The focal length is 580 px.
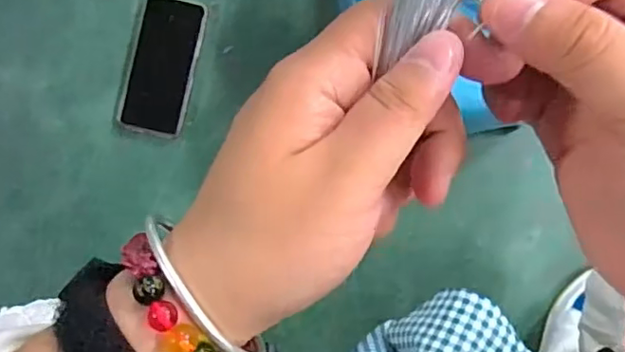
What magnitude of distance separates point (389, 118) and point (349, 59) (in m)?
0.025

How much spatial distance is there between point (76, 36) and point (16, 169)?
18.0 cm

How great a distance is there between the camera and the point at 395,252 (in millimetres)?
702

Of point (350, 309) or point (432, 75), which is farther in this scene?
point (350, 309)

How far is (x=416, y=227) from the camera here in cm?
69.6

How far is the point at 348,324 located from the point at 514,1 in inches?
22.40

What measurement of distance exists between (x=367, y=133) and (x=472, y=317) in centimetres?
30.3

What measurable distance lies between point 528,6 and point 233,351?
0.462 feet

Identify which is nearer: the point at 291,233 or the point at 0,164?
the point at 291,233

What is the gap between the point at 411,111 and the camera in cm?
18.3

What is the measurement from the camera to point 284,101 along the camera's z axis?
0.616ft

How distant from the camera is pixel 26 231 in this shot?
2.282 ft

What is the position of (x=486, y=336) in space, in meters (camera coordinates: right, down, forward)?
(0.124, 0.116, 0.438)

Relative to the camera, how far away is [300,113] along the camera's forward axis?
0.184m

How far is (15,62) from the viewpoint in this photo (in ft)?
2.204

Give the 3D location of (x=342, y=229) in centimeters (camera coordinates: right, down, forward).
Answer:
(0.9, 1.6, 17.9)

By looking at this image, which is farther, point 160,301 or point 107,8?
point 107,8

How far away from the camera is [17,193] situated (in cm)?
68.0

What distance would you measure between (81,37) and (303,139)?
59.4cm

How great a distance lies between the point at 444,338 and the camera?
1.432 ft

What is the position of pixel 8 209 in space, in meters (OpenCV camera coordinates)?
(-0.381, 0.042, 0.685)
